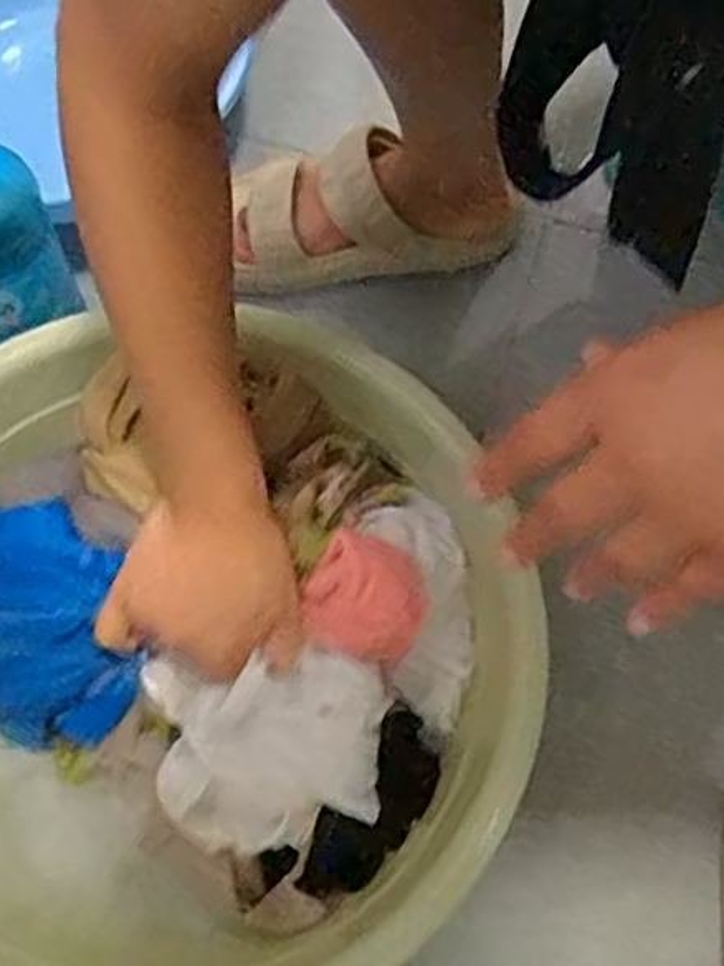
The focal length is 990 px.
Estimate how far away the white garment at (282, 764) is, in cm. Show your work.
Opposite edges: (152, 701), (392, 701)
True size ≈ 13.0 cm
Size in the image = 392 - 152 = 240 px
Depth = focal length * true size / size in the image = 990 * 13.0 / 240 = 53.6 cm
